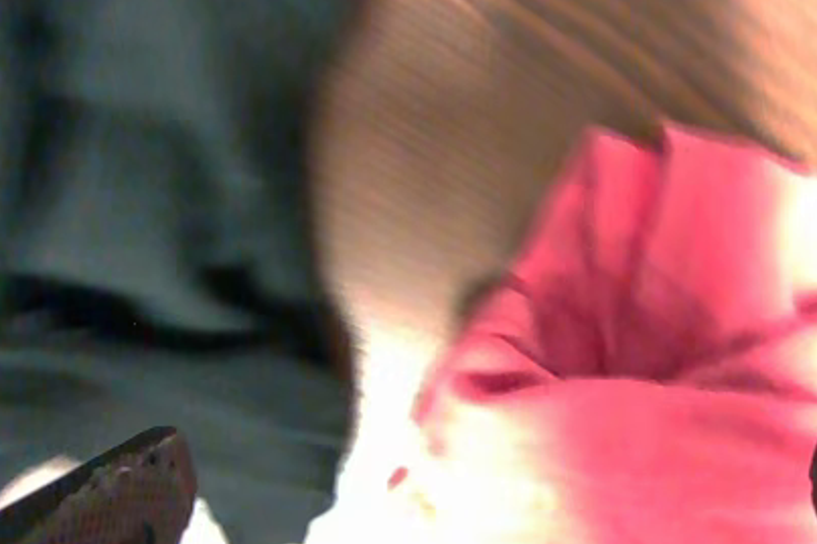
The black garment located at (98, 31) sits 18 cm from the camera.
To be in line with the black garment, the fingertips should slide 11 cm left.
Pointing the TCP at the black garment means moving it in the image up.
